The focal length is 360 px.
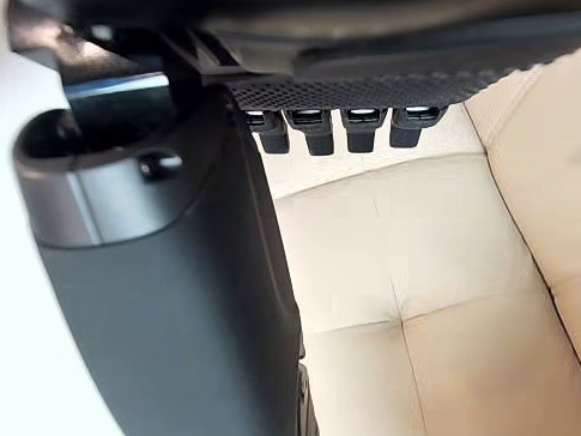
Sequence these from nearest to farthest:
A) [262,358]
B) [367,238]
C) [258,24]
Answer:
[258,24]
[262,358]
[367,238]

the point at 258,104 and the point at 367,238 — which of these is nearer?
the point at 258,104

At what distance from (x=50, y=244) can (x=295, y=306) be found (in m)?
0.052

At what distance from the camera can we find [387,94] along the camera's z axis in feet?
0.244

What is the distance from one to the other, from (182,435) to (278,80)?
0.067 meters

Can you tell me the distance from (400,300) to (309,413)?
414 mm

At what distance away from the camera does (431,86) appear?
69 mm

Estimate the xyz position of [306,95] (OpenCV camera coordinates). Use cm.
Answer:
(0.3, -2.6, 7.4)

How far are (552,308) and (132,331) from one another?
1.731ft

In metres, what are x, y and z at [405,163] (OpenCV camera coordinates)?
(0.181, -0.085, 0.545)

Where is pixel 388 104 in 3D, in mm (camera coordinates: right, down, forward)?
(23, -26, 81)

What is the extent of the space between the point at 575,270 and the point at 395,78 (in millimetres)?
480

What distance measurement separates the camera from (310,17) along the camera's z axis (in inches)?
1.78

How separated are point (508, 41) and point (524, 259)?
0.502 meters

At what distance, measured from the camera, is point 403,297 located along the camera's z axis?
1.562 feet

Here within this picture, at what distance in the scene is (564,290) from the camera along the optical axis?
1.399 feet

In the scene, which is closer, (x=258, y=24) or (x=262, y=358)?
(x=258, y=24)

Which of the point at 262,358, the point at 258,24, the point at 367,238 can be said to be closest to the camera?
the point at 258,24

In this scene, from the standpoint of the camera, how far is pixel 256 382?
6.6 centimetres

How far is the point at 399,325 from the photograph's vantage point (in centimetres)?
46.5

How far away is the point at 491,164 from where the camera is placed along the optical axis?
516 millimetres

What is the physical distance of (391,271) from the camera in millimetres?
493

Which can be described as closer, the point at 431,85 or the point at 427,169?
the point at 431,85
